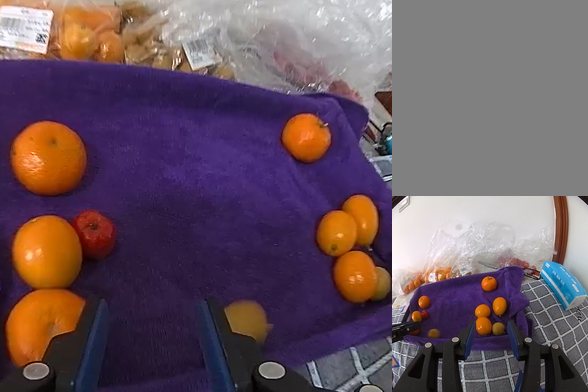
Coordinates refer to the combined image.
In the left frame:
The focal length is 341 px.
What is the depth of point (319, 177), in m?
0.273
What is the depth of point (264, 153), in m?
0.265
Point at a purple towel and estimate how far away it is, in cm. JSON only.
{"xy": [187, 178], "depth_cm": 22.4}
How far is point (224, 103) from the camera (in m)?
0.260
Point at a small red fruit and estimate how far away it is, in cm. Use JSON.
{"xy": [95, 233], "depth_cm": 16.3}
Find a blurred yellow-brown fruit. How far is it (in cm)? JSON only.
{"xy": [246, 320], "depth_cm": 14.2}
